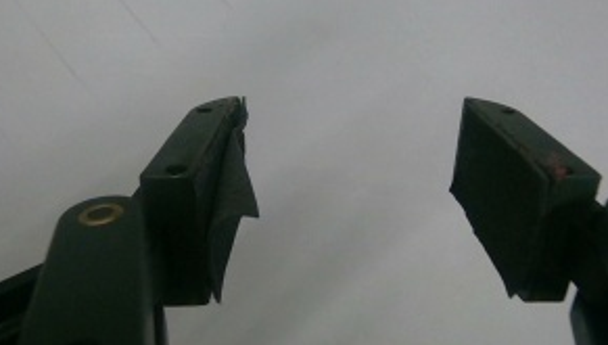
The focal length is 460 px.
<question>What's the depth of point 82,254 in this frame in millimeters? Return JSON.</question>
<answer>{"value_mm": 68}</answer>
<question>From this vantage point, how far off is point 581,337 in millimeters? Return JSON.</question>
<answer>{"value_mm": 73}</answer>
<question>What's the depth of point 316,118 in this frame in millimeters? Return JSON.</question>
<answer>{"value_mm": 171}</answer>
